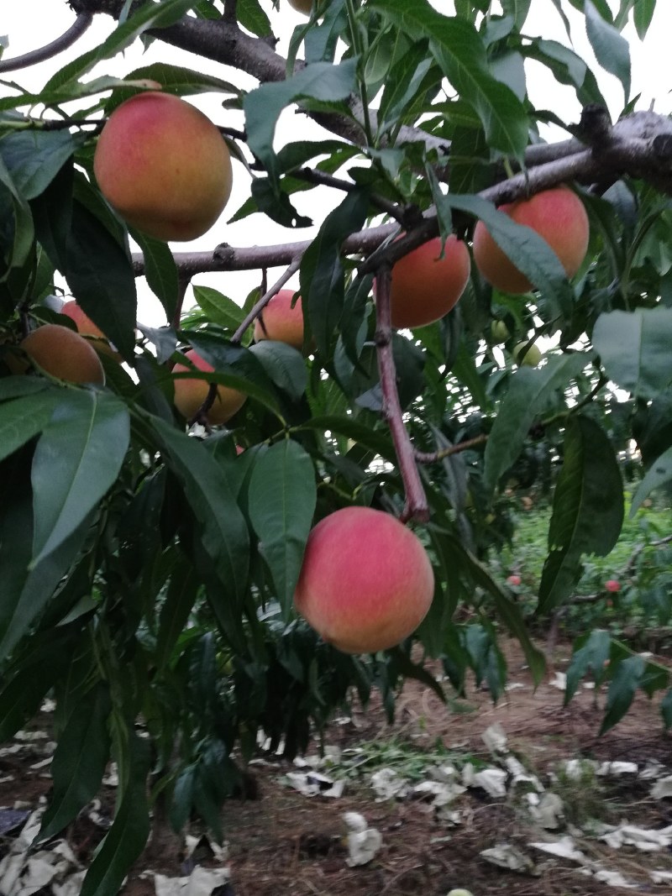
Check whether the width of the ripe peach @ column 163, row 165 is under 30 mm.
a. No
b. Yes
a.
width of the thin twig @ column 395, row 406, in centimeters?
0.8 cm
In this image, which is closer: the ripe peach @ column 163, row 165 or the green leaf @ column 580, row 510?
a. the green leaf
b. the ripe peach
b.
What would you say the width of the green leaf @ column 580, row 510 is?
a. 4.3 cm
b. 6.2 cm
a.
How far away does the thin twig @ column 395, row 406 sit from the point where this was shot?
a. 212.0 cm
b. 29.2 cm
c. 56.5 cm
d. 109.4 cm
c.
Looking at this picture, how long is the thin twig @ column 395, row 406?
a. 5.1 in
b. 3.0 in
a.
